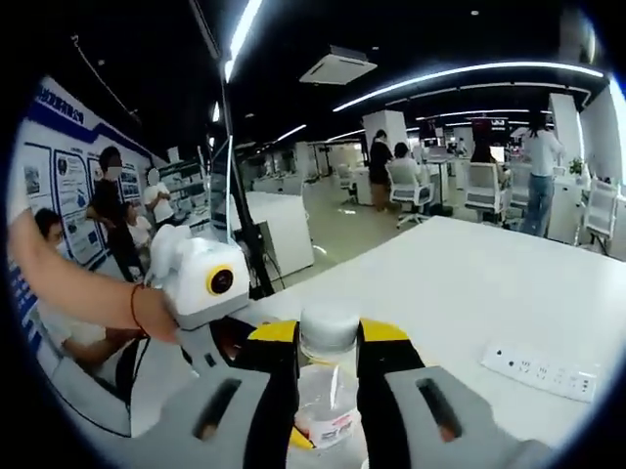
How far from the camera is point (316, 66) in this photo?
232.3cm

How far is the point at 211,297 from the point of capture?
131mm

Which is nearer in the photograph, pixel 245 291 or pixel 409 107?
pixel 245 291

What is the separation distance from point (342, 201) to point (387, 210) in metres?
1.445

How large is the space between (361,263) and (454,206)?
3.563 m

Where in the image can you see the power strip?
[537, 370]

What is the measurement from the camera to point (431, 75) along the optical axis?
2.742m

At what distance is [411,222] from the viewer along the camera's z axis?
2.880 metres

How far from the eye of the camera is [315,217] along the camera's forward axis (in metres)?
3.984

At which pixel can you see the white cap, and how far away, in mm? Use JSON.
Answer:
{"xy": [330, 326], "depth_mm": 95}

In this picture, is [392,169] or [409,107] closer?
[392,169]

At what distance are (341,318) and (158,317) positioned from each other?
0.522 feet

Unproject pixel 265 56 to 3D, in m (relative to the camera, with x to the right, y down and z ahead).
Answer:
(-0.839, -2.459, 2.106)

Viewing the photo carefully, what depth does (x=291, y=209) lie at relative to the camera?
1.937 m

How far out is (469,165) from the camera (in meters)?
1.842

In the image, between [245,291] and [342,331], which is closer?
[342,331]

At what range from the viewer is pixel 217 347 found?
12.7 centimetres

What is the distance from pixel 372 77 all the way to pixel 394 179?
226.9cm

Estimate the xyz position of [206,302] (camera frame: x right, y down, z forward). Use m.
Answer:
(-0.087, 0.056, 0.128)
